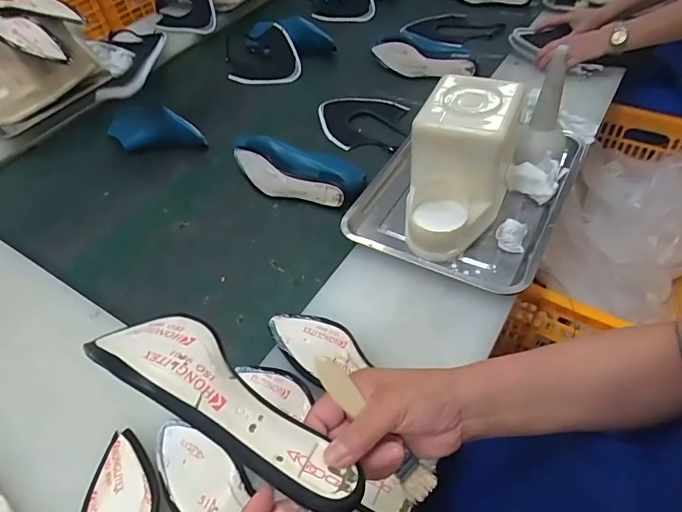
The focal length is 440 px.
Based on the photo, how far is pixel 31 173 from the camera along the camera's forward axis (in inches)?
40.10

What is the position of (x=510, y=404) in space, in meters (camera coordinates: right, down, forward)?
(0.130, 0.114, 0.335)

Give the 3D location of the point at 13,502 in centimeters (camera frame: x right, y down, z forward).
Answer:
(-35.9, 27.0, 48.1)

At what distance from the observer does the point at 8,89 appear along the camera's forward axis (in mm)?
1059

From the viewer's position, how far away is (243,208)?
2.837 ft

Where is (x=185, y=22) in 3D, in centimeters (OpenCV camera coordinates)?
(-49.3, -74.0, 138.9)

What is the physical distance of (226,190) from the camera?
0.90 metres

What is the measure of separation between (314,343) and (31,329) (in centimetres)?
42.0

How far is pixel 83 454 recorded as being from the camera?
50.4cm

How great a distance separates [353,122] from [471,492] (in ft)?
2.54

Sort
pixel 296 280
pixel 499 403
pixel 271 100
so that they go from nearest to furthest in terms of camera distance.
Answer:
pixel 499 403, pixel 296 280, pixel 271 100

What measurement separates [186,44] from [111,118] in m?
0.39

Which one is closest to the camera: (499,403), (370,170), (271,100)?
(499,403)

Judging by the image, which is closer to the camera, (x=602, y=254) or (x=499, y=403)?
(x=499, y=403)

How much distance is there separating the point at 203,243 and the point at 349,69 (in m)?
0.66

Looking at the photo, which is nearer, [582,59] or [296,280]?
[296,280]

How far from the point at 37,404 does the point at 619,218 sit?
114.7 centimetres

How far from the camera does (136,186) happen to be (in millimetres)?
899

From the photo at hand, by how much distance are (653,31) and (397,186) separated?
0.58 m

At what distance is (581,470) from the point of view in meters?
0.38

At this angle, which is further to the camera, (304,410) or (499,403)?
(304,410)

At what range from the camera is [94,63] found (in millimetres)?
1143

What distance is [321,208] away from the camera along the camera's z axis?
0.83 m
